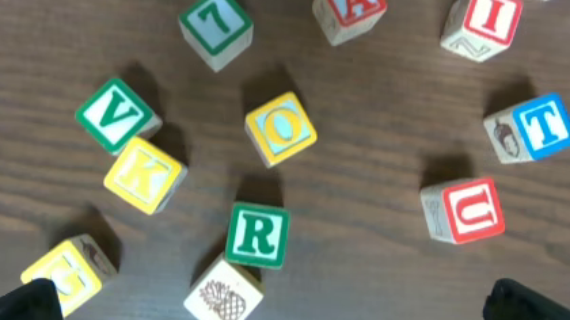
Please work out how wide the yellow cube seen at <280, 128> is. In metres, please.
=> About 0.031m, judging by the image.
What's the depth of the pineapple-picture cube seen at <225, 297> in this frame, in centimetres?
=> About 22.2cm.
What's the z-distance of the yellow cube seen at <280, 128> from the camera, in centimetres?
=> Depth: 23.2cm.
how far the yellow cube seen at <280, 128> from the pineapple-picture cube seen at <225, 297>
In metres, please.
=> ~0.091m
